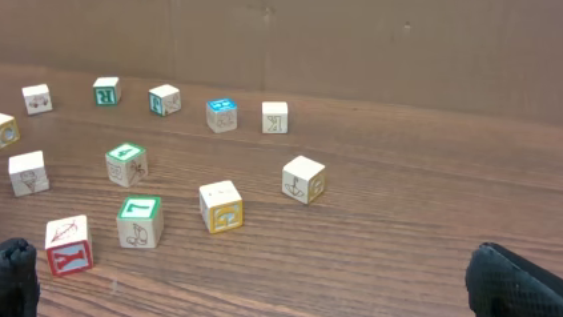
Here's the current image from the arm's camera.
1. To crop this photo so the pale cube at [140, 215] is cut out but the white cube at [302, 179] stays in, which side should be trimmed: right or left?
left
2. In image coordinates where y increases downward, which object has the smaller y value: the white cube at [302, 179] or the red-edged block at [69, 260]?
the white cube
3. If the white cube at [302, 179] were exchanged with the pale cube at [140, 215], would the white cube at [302, 179] have to travel rightward in the camera's view?
no
4. Plotting raw top-origin pixel (x, y) centers on a standard y-up chart, which point sits nearer the chart's top, the white cube at [302, 179] or the red-edged block at [69, 260]?
the red-edged block
